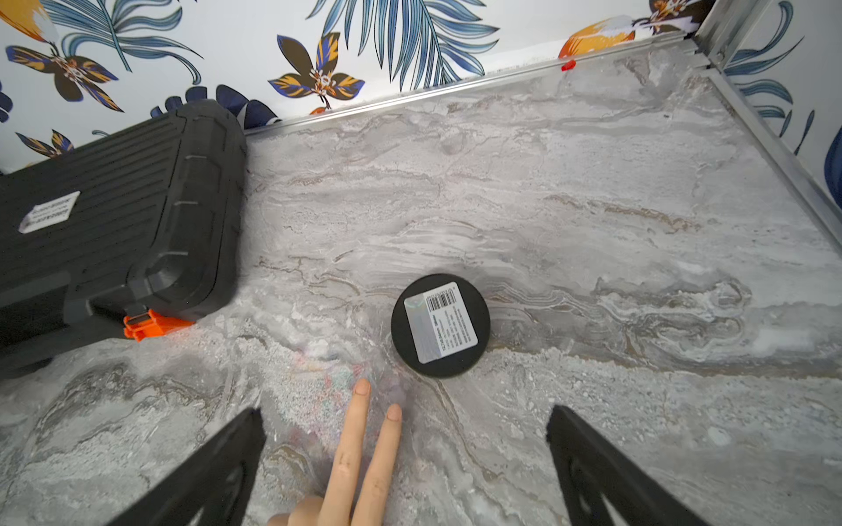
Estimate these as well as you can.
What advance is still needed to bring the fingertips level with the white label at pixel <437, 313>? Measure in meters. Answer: about 0.144 m
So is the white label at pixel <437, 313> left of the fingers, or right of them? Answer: right
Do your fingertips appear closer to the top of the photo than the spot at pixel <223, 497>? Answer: yes
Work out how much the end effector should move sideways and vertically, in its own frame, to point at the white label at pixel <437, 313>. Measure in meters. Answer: right by 0.023 m, down by 0.065 m
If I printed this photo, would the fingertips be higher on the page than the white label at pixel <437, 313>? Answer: no
